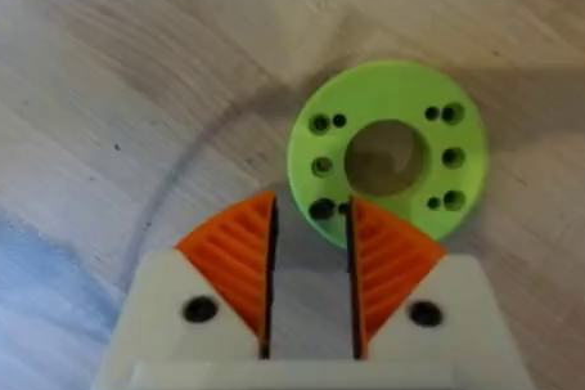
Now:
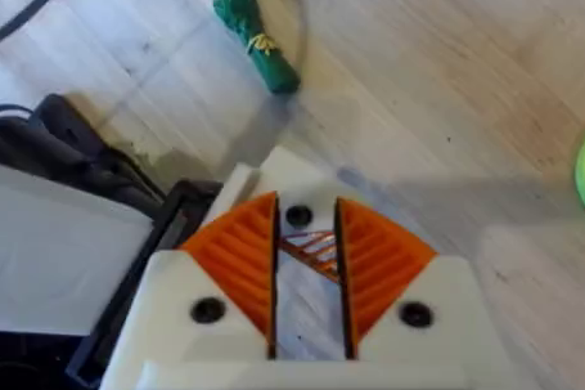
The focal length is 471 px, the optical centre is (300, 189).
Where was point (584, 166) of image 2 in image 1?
[292, 167]
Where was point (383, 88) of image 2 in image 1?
[4, 80]
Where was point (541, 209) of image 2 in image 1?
hidden
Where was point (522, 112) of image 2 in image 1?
[210, 90]
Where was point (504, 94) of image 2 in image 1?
[179, 66]
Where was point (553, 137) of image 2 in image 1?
[259, 121]
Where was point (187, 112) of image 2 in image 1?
out of view
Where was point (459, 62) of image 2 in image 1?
[104, 24]
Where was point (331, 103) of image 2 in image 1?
out of view
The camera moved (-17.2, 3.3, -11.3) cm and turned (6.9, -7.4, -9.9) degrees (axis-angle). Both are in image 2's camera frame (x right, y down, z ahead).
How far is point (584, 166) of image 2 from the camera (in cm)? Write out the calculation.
Match in image 1: (292, 167)
Lens distortion: small
Without the rotation = (292, 167) rotated by (-6.9, 7.4, 9.9) degrees = (352, 228)
Parallax in x = 352 - 584 = -232 px
Pixels from centre = 352 - 300 = 52 px
Depth = (focal length × move right - pixels from centre × move ahead) / parallax = (471 × (-17.2) - 52 × (-11.3)) / (-232) = (-8101.2 - (-587.6)) / (-232) = -7513.6 / (-232) = 32.4 cm
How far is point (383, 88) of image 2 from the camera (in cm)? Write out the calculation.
Match in image 1: (4, 80)
Lens distortion: small
Without the rotation = (4, 80) rotated by (-6.9, 7.4, 9.9) degrees = (105, 104)
Parallax in x = 105 - 383 = -278 px
Pixels from centre = 105 - 300 = -195 px
Depth = (focal length × move right - pixels from centre × move ahead) / parallax = (471 × (-17.2) - (-195) × (-11.3)) / (-278) = (-8101.2 - 2203.5) / (-278) = -10304.7 / (-278) = 37.1 cm
